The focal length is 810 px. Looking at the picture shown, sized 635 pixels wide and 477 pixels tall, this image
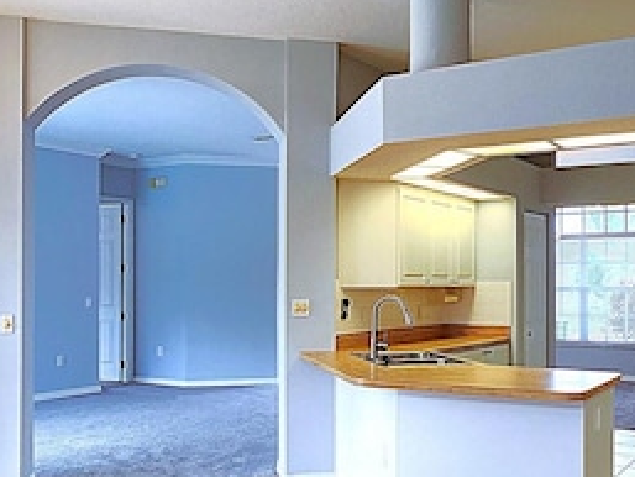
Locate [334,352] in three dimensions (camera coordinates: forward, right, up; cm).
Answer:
(547, 13, -79)

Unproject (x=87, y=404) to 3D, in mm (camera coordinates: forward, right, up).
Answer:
(9099, -2568, -1884)

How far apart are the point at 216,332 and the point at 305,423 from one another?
207 inches

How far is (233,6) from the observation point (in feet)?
16.2

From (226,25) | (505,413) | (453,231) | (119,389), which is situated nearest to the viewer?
(505,413)

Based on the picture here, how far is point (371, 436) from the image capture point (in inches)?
178

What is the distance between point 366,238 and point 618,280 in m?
6.02

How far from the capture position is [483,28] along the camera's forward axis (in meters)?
5.19

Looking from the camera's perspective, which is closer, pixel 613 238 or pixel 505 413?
pixel 505 413

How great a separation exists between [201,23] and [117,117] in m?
3.39

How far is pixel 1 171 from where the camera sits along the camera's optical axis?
16.8 feet

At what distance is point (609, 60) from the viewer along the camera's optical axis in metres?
3.53

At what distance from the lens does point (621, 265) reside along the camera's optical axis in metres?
10.6

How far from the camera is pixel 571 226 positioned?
36.4ft

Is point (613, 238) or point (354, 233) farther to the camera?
point (613, 238)

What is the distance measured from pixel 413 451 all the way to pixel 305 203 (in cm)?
204

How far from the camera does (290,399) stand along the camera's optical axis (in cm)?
543

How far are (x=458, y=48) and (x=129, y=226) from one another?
7596 millimetres

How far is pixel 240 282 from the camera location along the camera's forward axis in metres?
10.6

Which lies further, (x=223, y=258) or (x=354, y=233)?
(x=223, y=258)

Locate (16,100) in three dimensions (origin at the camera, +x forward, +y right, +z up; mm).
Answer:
(5158, -1845, 832)

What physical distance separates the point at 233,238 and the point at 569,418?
7.44 m

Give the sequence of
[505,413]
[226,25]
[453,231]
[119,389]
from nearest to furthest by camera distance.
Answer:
[505,413], [226,25], [453,231], [119,389]
